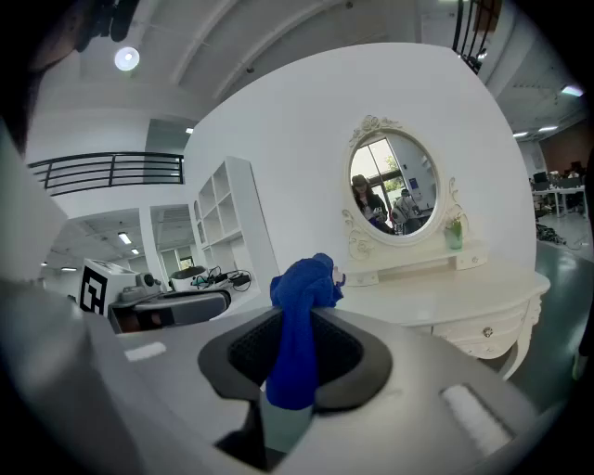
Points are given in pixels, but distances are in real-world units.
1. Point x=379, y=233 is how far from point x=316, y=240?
41.1 centimetres
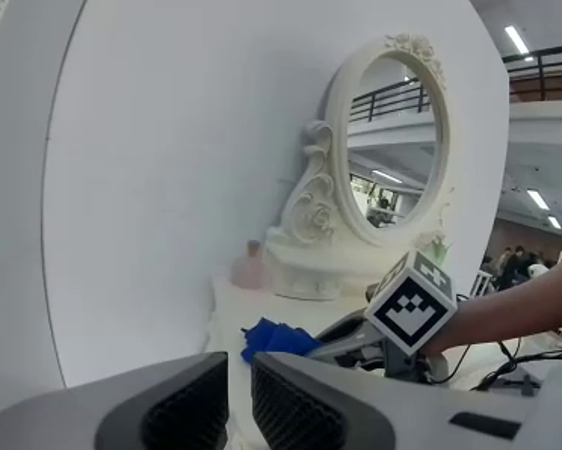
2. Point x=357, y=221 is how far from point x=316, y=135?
26.7 centimetres
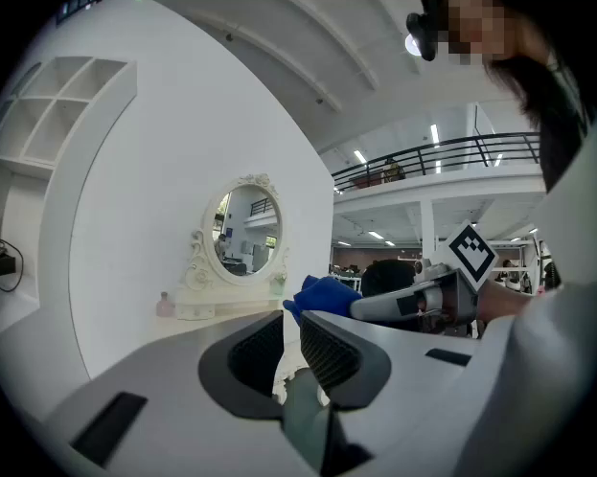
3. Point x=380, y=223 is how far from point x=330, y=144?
307.7 centimetres
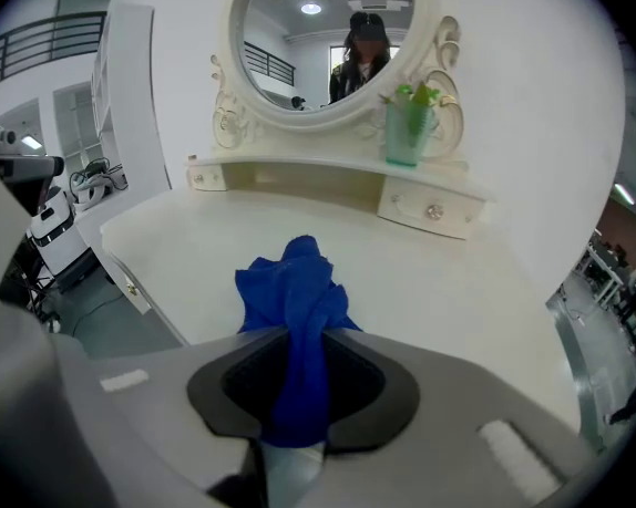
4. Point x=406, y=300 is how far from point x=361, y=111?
34.6 centimetres
